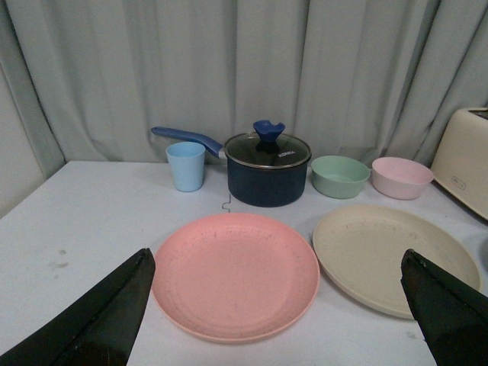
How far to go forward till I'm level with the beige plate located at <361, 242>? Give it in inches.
11.8 in
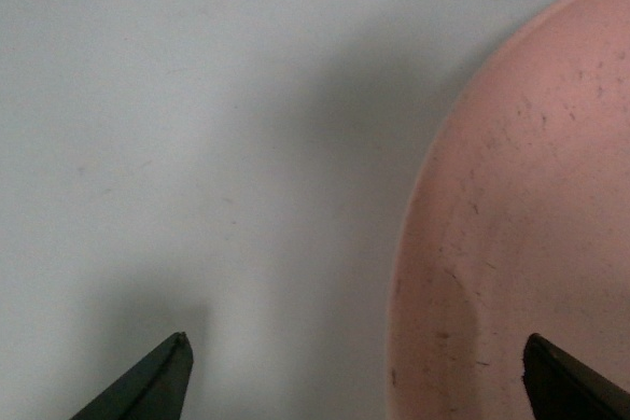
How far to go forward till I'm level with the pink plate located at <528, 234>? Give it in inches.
1.1 in
